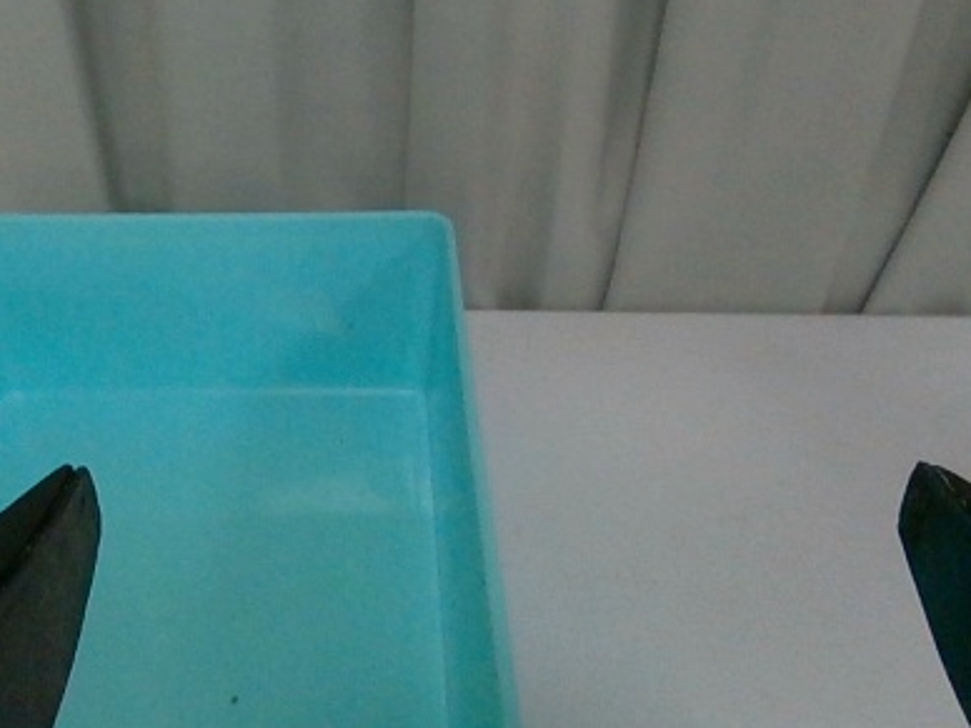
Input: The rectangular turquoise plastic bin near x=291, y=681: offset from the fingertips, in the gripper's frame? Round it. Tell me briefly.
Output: You'd move 2 inches left, 10 inches down and 7 inches forward.
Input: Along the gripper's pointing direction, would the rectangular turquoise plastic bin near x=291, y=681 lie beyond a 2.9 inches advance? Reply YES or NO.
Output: YES.
